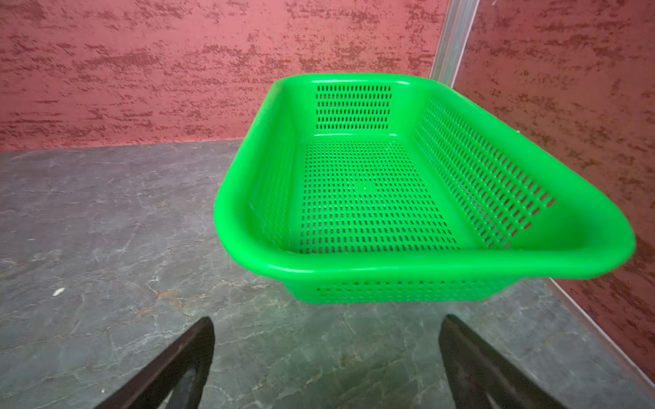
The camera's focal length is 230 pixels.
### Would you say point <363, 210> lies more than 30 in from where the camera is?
no

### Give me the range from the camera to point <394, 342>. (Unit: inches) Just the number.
7.2

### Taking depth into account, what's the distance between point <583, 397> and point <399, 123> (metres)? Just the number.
0.359

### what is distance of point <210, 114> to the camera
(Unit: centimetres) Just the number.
42.2

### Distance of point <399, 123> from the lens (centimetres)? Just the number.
40.8

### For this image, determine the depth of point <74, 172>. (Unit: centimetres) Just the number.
33.8

